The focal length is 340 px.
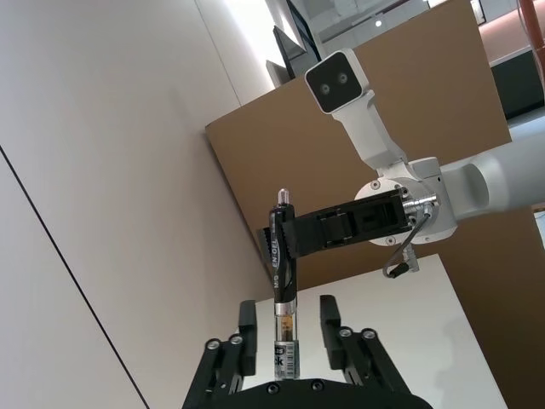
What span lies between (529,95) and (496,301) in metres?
2.228

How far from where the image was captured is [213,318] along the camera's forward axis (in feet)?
2.478

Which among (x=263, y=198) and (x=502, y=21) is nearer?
(x=263, y=198)

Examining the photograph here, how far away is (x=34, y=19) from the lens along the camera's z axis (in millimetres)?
583

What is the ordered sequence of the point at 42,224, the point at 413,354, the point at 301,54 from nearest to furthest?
the point at 42,224 < the point at 413,354 < the point at 301,54

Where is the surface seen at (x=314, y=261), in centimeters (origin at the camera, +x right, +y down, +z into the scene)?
(11.4, 17.2, 93.8)

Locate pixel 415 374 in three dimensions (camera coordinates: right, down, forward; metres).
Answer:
(0.209, 0.258, 0.490)

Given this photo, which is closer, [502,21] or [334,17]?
[502,21]

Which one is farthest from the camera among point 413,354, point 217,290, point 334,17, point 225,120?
point 334,17

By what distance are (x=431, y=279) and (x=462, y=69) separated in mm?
466

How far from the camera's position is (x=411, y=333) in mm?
584

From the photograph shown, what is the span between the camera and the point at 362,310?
0.711m

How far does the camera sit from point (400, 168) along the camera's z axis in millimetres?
323

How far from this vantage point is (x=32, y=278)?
0.448 metres

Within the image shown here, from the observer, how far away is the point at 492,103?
2.369 ft

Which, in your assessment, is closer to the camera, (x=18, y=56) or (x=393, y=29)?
(x=18, y=56)

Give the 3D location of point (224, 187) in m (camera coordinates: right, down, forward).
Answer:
(-0.148, -0.037, 1.010)

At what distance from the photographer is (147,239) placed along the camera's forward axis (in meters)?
0.661

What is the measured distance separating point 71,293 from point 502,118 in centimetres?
88.9

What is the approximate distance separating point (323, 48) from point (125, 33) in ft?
10.284

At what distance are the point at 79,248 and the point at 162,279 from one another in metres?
0.178

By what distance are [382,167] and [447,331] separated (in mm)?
383

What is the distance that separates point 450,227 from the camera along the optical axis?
354 mm
